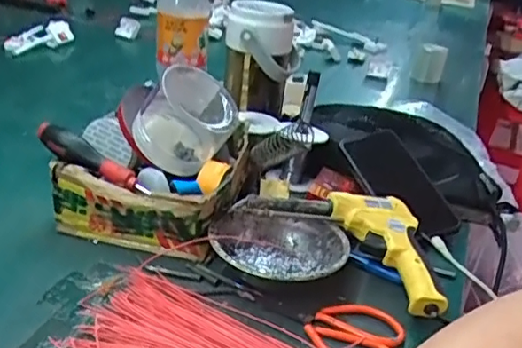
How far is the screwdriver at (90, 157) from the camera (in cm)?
54.2
